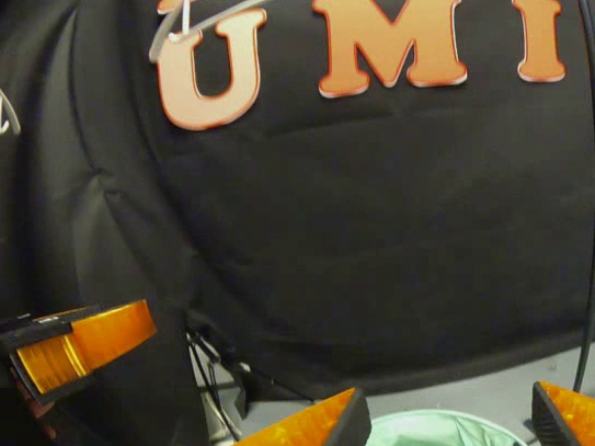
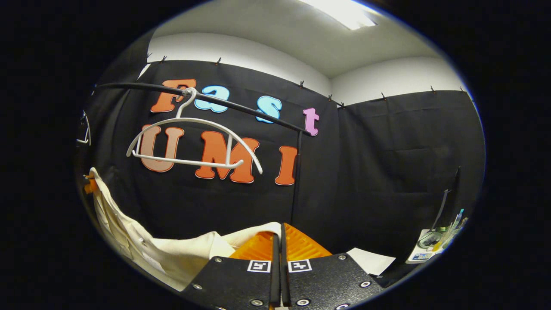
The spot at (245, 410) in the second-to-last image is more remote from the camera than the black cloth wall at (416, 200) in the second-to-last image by 15.7 in.
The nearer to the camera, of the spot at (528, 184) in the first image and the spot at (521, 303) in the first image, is the spot at (528, 184) in the first image.
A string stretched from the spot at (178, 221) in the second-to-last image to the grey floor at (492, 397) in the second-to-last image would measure 48.7 in.
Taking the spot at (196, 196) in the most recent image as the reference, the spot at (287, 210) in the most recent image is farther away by 11.3 in.
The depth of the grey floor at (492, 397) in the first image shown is 38.1 in.
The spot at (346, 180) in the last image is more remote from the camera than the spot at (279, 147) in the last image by 7.7 in.
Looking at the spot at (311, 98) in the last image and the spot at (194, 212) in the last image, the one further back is the spot at (311, 98) in the last image.
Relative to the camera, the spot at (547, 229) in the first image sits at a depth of 33.0 in.
